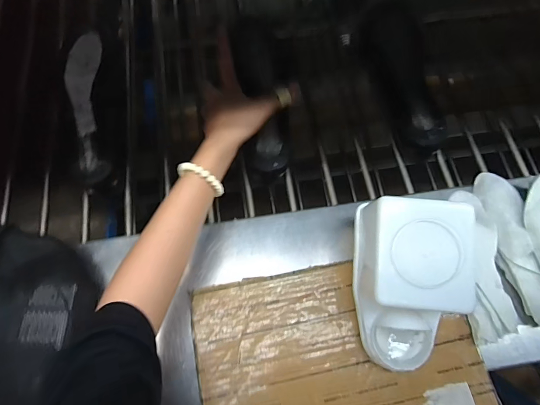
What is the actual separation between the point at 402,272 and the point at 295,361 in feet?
0.588

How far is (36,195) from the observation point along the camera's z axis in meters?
0.553

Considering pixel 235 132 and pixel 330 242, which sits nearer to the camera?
pixel 235 132

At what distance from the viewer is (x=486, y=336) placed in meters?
0.432

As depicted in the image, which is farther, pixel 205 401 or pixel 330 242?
pixel 330 242

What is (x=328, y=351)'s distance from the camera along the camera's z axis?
43.3cm

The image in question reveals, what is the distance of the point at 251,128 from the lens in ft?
1.329

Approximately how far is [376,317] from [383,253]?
0.330 ft

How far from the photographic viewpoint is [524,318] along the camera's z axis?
45.3 cm

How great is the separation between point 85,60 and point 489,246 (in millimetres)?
657

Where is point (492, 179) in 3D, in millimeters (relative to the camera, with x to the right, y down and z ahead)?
(312, -33, 497)

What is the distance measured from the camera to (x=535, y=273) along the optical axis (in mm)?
440

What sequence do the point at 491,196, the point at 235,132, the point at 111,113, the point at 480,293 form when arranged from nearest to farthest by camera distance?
the point at 235,132, the point at 480,293, the point at 491,196, the point at 111,113

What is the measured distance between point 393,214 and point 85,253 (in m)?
0.402

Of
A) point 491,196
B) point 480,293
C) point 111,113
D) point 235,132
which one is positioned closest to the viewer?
point 235,132

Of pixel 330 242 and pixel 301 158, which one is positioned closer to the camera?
pixel 330 242

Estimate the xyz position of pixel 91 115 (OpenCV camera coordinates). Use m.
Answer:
(-0.275, -0.134, 0.531)

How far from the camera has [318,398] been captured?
416 mm

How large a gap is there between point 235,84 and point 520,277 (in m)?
0.432

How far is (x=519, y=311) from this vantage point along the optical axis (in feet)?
1.494

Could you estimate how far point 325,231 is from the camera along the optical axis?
48.8 centimetres

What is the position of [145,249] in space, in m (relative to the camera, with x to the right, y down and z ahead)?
(-0.119, 0.045, 0.334)

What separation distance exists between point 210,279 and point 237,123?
0.206 m
